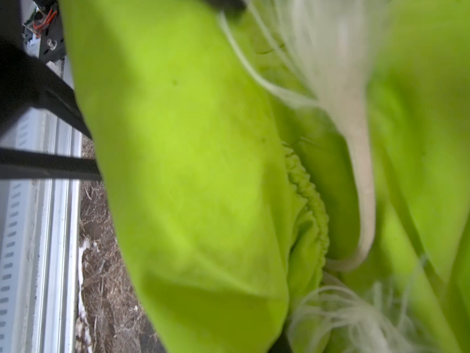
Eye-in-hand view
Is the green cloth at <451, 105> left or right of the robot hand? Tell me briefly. Right, that's it.
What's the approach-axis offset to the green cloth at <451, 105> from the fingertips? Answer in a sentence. The green cloth at <451, 105> is 3.8 centimeters ahead.
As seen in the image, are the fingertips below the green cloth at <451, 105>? Yes.
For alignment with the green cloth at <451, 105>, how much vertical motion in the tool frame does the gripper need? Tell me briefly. A correction of 7.2 centimeters up.
